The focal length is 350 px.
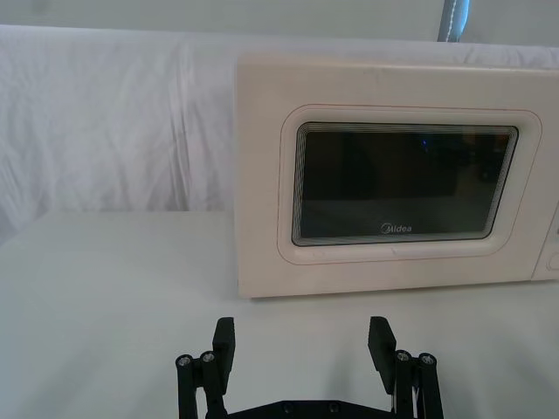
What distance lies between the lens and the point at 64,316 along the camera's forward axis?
14.38 inches

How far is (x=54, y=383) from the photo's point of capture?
288mm

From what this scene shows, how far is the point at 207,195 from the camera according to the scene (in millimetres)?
705

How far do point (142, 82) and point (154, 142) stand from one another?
108 mm

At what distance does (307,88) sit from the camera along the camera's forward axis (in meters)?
0.289

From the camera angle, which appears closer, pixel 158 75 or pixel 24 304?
pixel 24 304

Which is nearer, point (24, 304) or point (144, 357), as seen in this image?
point (144, 357)

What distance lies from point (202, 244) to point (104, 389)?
257 mm

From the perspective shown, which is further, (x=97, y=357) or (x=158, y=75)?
(x=158, y=75)

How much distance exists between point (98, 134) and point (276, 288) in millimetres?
485

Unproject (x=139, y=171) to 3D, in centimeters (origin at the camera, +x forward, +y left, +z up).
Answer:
(67.0, 27.7, 7.6)

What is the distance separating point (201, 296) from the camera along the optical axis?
0.404m

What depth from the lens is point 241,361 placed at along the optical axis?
311 mm

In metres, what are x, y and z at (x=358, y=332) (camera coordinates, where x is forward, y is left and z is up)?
(0.347, -0.077, -0.123)

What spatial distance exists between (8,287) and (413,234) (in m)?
0.474

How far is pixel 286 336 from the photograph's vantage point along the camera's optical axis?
0.341 m

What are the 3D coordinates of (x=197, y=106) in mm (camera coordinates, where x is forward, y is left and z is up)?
(641, 156, 192)

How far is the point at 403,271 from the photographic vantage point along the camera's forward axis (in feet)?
1.259

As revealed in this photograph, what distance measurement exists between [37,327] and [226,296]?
0.631ft

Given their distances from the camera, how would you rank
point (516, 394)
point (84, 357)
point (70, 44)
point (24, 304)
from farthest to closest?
point (70, 44) > point (24, 304) > point (84, 357) > point (516, 394)

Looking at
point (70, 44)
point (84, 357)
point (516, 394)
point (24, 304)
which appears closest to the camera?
point (516, 394)

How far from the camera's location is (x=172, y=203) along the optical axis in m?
0.701

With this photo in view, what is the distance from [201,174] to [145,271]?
28.3cm
